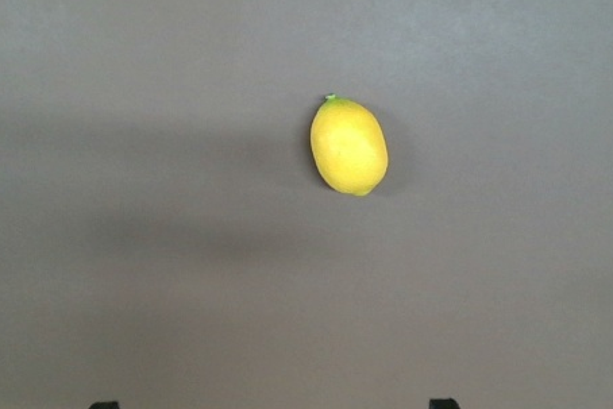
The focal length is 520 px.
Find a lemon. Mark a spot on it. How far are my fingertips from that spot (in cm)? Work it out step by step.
Where the fingertips would meet: at (276, 406), depth ≈ 16.4 cm
Lemon: at (349, 145), depth ≈ 43.5 cm
Forward = object depth − fingertip depth = 43.5 − 16.4 = 27.1 cm
Right of the fingertips ≈ 4.2 cm
Down from the fingertips ≈ -11.9 cm
Straight-line distance = √(forward² + right² + down²) = √(27.1² + 4.2² + (-11.9)²) = 29.9 cm
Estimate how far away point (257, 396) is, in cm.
57.2
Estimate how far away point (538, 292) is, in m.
0.535
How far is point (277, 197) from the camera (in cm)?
51.8
